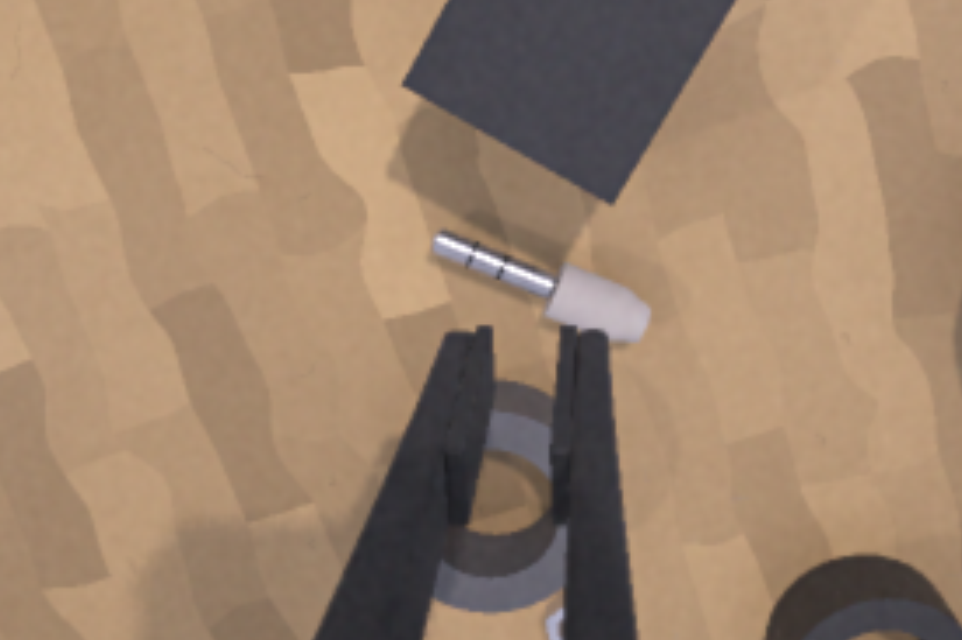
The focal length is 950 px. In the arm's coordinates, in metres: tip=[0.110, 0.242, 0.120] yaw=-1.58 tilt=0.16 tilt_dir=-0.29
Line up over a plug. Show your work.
Plug: at (568, 288)
Going straight down, the gripper lands at: (542, 206)
Error right in the picture ≈ 0.006 m
Error up in the picture ≈ -0.017 m
Picture right, in the arm's axes = (cos(yaw), sin(yaw)) = (cos(-1.58), sin(-1.58)) = (-0.009, -1.000)
Picture up, in the arm's axes = (-sin(yaw), cos(yaw)) = (1.000, -0.009)
Move = error right × picture right + error up × picture up = 0.006 × (-0.009, -1.000) + (-0.017) × (1.000, -0.009) = (-0.017, -0.006) m
New position = tip + move = (0.110, 0.242) + (-0.017, -0.006) = (0.093, 0.236) m
Distance to move = √((-0.017)² + (-0.006)²) = 0.018 m
Lined up before moving (within 0.02 m)? 0.018 < 0.02, so yes
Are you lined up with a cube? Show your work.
Cube: at (568, 36)
Going straight down, the gripper lands at: (542, 206)
Error right in the picture ≈ 0.007 m
Error up in the picture ≈ 0.039 m
Picture right, in the arm's axes = (cos(yaw), sin(yaw)) = (cos(-1.58), sin(-1.58)) = (-0.009, -1.000)
Picture up, in the arm's axes = (-sin(yaw), cos(yaw)) = (1.000, -0.009)
Move = error right × picture right + error up × picture up = 0.007 × (-0.009, -1.000) + 0.039 × (1.000, -0.009) = (0.039, -0.007) m
New position = tip + move = (0.110, 0.242) + (0.039, -0.007) = (0.149, 0.235) m
Distance to move = √(0.039² + (-0.007)²) = 0.040 m
Lined up (within 0.02 m)? 0.040 ≥ 0.02, so no
